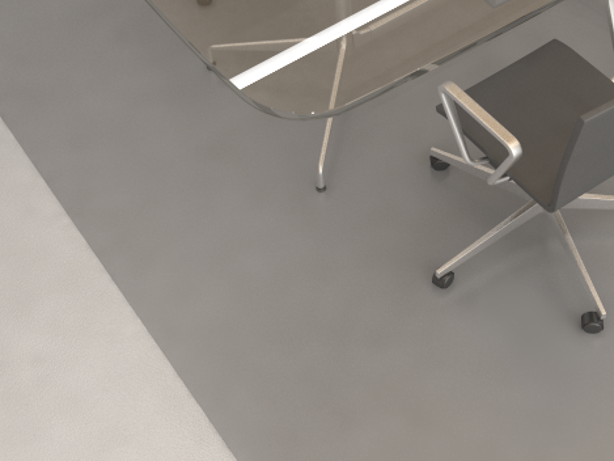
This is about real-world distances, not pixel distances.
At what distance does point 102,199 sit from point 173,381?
69cm

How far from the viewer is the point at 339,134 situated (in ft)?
11.8

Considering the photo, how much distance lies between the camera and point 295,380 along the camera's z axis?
122 inches

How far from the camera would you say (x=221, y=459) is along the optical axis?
117 inches

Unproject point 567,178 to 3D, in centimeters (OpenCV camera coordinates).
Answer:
(60, -12, 273)

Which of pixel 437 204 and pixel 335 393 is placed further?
pixel 437 204

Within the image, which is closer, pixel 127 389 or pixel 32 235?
pixel 127 389

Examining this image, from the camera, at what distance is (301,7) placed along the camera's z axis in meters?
2.91

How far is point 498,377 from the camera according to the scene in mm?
3060

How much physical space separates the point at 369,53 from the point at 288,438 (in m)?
1.00

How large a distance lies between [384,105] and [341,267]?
0.63m

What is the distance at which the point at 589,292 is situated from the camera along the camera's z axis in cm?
311

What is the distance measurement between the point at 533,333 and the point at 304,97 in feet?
3.08

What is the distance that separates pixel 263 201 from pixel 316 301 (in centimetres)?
40

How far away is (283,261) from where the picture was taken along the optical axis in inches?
131

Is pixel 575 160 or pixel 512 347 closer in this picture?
pixel 575 160

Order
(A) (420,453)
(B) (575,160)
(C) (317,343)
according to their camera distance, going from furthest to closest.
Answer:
1. (C) (317,343)
2. (A) (420,453)
3. (B) (575,160)

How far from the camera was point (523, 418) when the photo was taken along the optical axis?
2985mm

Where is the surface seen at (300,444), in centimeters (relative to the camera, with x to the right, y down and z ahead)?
(-2, 55, 298)

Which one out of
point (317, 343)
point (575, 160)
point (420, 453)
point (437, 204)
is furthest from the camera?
point (437, 204)

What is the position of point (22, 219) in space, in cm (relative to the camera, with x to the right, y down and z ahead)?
(-87, -3, 350)

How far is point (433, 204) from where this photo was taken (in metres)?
3.42

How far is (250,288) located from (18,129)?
1.02 meters
